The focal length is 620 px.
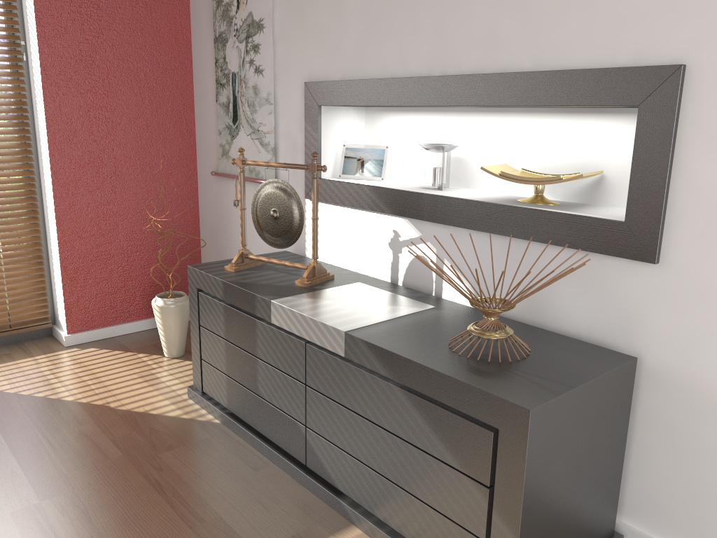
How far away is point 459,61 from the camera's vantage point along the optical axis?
2.08 meters

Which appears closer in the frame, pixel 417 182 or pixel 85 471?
pixel 85 471

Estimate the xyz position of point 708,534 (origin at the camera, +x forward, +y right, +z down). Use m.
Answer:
(1.67, 0.94, 0.71)

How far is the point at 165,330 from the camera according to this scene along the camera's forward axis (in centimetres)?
314

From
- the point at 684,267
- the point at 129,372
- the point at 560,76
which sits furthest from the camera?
the point at 129,372

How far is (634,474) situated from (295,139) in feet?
6.33

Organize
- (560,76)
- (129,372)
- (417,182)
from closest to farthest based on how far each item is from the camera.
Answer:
(560,76)
(417,182)
(129,372)

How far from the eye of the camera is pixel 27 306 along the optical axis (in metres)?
3.34

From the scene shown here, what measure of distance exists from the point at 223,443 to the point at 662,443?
153 centimetres

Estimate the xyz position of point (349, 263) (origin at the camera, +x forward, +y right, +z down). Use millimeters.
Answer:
(2686, -38, -23)

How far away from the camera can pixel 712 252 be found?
5.14ft

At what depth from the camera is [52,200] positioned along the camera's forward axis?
3.18 meters

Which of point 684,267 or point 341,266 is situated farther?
point 341,266

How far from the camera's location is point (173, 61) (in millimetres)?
3430

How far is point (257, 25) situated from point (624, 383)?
2265 millimetres

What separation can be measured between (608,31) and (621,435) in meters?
1.11

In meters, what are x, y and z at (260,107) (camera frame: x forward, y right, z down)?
(3.01, -0.47, -0.78)

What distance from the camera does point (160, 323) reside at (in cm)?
314

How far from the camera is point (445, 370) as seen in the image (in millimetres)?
1585

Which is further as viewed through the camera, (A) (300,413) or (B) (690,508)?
(A) (300,413)

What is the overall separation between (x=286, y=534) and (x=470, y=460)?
0.69 metres

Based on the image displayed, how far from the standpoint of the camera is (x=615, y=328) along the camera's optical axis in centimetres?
180

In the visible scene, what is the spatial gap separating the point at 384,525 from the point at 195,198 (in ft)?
7.91
